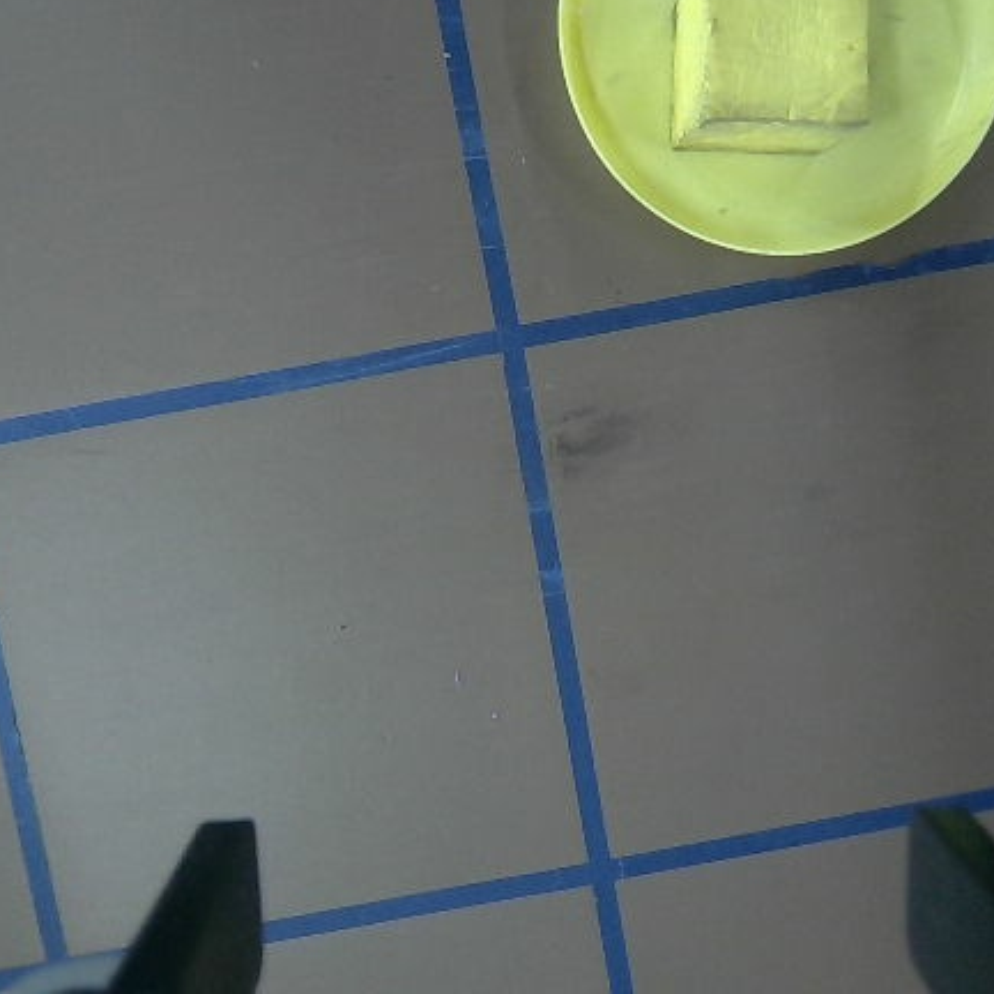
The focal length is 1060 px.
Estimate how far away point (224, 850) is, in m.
0.134
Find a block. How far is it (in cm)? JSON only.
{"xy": [769, 28], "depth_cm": 38.8}
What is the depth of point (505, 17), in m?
0.444
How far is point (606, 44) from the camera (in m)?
0.442
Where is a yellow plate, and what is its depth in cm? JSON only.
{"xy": [942, 28], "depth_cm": 44.4}
